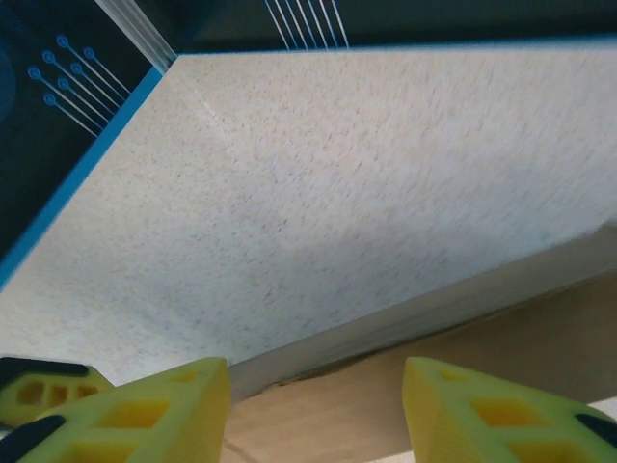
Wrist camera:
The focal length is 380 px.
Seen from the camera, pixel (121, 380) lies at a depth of 40.1 cm.
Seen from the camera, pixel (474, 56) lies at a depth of 42.0 cm.
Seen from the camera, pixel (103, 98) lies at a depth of 71.1 cm.
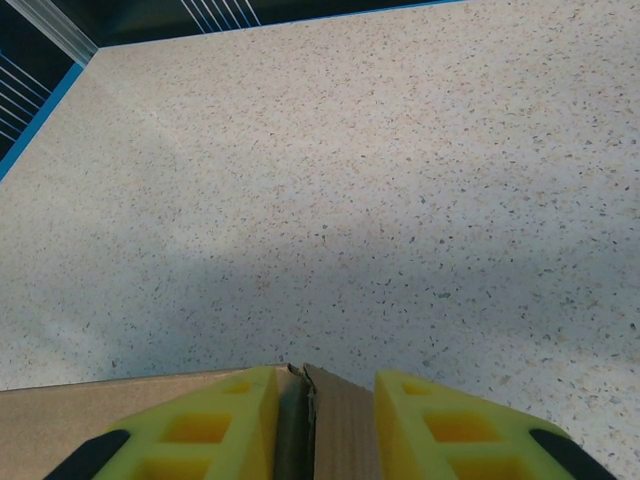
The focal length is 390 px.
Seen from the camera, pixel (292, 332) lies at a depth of 28.2 cm.
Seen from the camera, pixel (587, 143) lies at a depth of 25.5 cm.
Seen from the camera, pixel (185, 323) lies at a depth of 32.8 cm.
